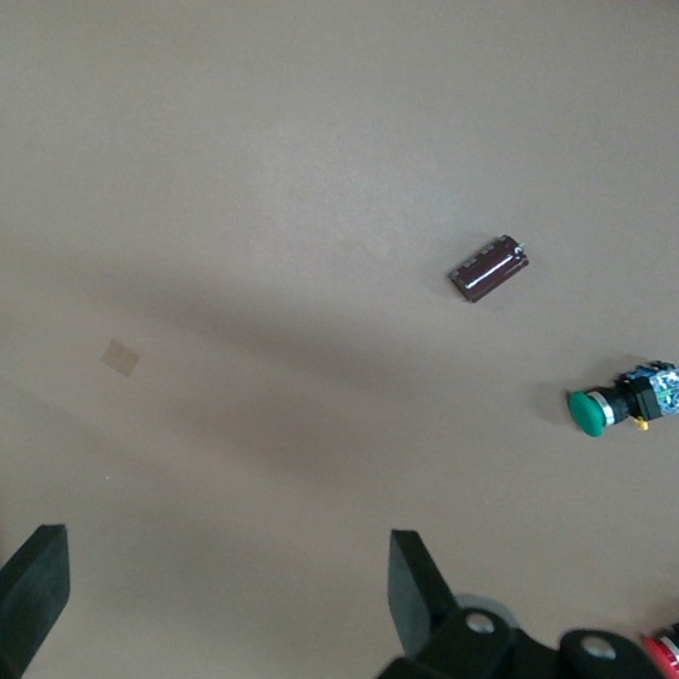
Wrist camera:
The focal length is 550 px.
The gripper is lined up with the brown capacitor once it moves 0.189 metres to the right and 0.091 metres up.
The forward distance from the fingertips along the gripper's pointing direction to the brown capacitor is 0.263 metres.
